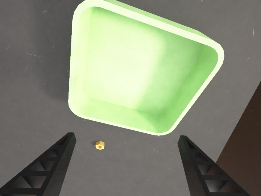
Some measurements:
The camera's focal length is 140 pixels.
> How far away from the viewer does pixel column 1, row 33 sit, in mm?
205 mm.
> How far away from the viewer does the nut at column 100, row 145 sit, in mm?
341 mm.
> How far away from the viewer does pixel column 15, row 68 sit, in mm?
238 mm.
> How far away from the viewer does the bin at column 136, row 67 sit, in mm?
225 mm.
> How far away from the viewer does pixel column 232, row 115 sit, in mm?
281 mm.
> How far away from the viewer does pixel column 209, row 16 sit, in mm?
182 mm.
